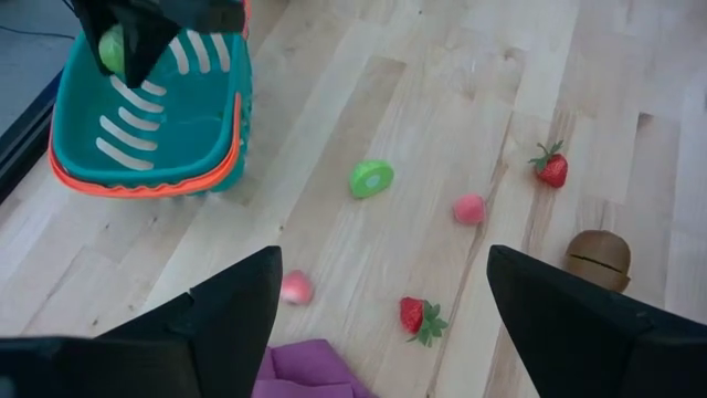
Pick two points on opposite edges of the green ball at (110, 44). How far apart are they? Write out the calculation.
True size ≈ 3.3 cm
Edges: (110, 29), (112, 71)
Size in pixels = √((112 − 110)² + (71 − 29)²) = 42 px
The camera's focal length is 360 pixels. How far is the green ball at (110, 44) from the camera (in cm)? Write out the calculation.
Distance = focal length × true size / size in pixels = 360 × 3.3 / 42 = 28.3 cm
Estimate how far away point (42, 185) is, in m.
0.40
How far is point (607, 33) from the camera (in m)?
0.47
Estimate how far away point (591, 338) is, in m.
0.07
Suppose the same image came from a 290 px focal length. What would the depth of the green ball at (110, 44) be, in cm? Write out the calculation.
Distance = focal length × true size / size in pixels = 290 × 3.3 / 42 = 22.8 cm
